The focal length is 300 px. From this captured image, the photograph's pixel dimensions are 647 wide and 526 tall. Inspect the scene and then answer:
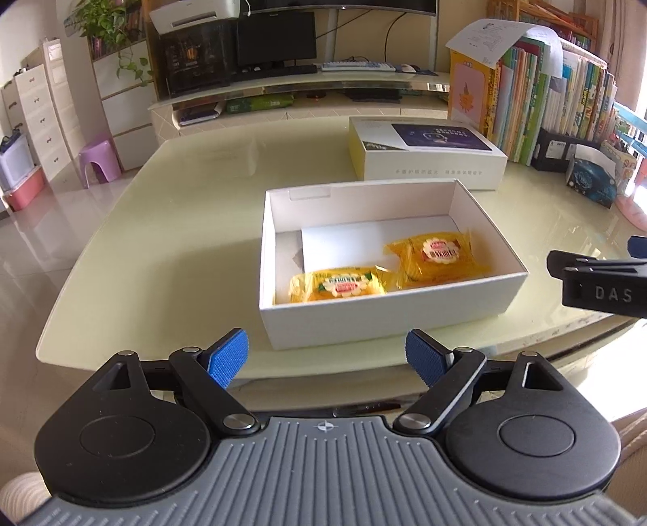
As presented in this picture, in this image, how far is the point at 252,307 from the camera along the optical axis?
0.30 metres

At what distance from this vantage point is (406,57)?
142.4 centimetres

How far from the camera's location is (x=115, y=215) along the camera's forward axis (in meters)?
0.44

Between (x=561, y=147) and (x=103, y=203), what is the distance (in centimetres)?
192.1

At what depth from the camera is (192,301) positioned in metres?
0.31

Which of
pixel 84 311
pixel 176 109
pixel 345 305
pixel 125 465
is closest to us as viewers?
pixel 125 465

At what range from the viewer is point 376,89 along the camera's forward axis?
137.1 centimetres

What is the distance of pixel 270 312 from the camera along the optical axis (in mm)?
229

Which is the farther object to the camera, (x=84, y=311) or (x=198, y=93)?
(x=198, y=93)

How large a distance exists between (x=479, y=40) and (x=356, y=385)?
0.62 meters

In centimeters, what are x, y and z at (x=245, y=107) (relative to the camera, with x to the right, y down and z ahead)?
(-40.4, -74.8, 129.8)

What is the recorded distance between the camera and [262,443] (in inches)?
2.06

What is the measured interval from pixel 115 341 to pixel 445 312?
1.147ft

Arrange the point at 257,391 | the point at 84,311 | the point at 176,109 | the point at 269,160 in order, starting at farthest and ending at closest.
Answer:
the point at 176,109
the point at 269,160
the point at 84,311
the point at 257,391

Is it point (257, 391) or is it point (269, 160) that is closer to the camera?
point (257, 391)

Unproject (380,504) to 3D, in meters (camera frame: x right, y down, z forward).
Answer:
(0.009, 0.040, 0.037)

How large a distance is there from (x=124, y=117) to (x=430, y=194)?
1691mm

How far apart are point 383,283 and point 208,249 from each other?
22.8cm

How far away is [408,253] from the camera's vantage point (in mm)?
300

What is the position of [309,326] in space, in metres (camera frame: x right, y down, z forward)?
(-0.015, 0.055, 0.247)

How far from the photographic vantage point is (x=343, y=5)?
3.713 ft

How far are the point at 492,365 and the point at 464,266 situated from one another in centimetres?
22.3

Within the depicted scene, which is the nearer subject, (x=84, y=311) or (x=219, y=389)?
(x=219, y=389)
